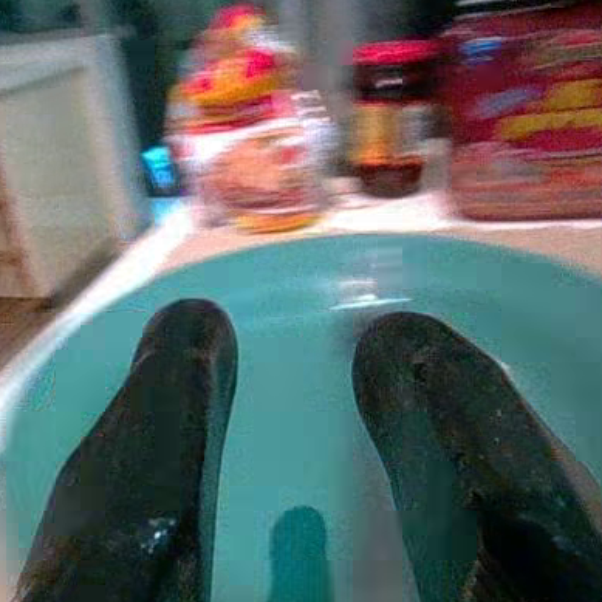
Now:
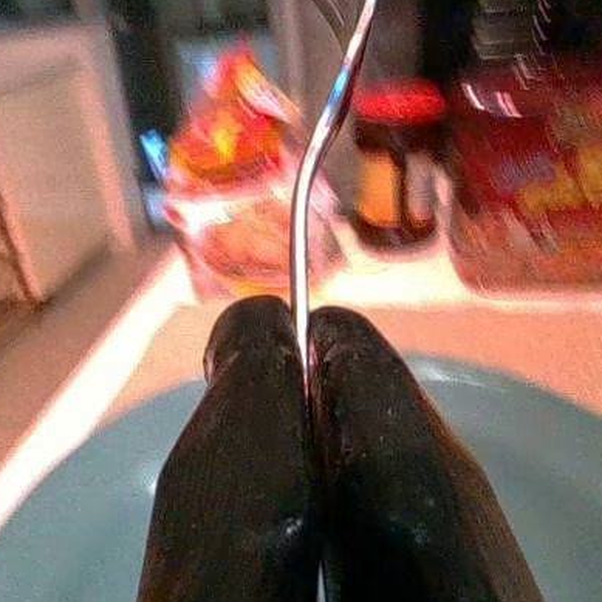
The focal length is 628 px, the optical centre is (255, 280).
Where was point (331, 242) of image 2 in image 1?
[329, 180]
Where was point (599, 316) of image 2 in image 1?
[578, 232]
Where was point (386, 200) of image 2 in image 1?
[379, 141]
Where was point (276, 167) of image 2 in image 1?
[276, 104]
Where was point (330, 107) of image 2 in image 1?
moved
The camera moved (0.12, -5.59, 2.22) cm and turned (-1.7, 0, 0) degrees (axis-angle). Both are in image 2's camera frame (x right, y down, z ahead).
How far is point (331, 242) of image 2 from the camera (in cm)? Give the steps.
In image 1: (329, 180)
Lens distortion: small
Without the rotation = (329, 180) rotated by (1.7, 0, 0) degrees = (329, 161)
Parallax in y = 161 - 242 = -81 px
Pixels from centre = 161 - 280 = -119 px
Depth = (focal length · move down - pixels from centre · move ahead) / parallax = (628 · (-5.59) - (-119) · 2.22) / (-81) = (-3510.52 - (-264.18)) / (-81) = -3246.34 / (-81) = 40.1 cm
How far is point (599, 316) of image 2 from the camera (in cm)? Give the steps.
In image 1: (578, 232)
Lens distortion: small
Without the rotation = (578, 232) rotated by (1.7, 0, 0) degrees = (579, 213)
Parallax in y = 213 - 316 = -103 px
Pixels from centre = 213 - 280 = -67 px
Depth = (focal length · move down - pixels from centre · move ahead) / parallax = (628 · (-5.59) - (-67) · 2.22) / (-103) = (-3510.52 - (-148.74)) / (-103) = -3361.78 / (-103) = 32.6 cm
